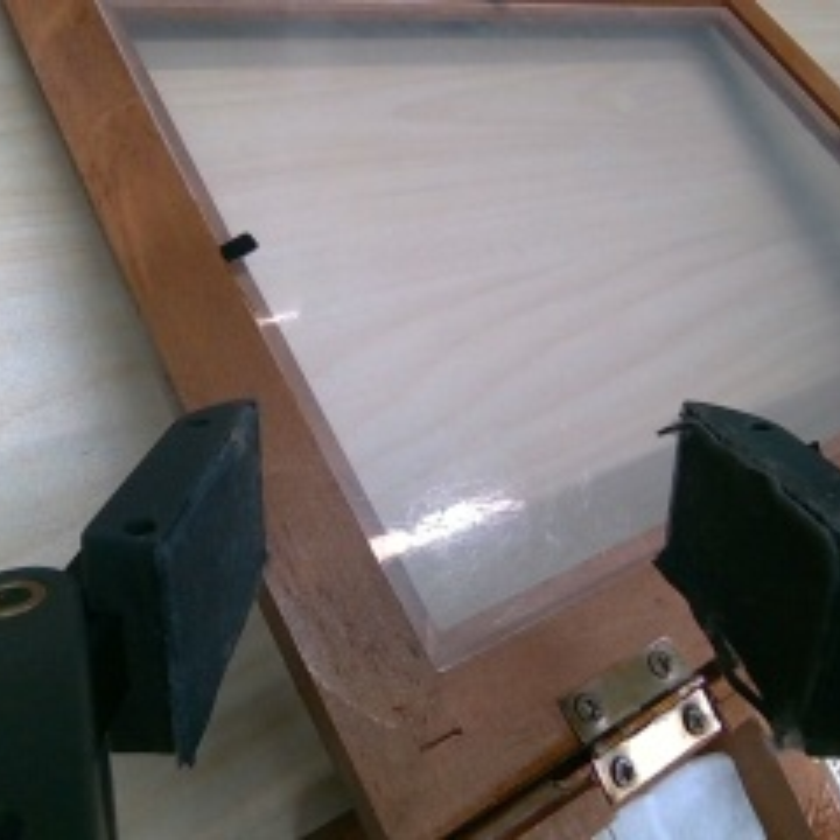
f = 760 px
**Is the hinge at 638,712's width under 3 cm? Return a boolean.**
True

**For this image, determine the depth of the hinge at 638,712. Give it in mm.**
113 mm

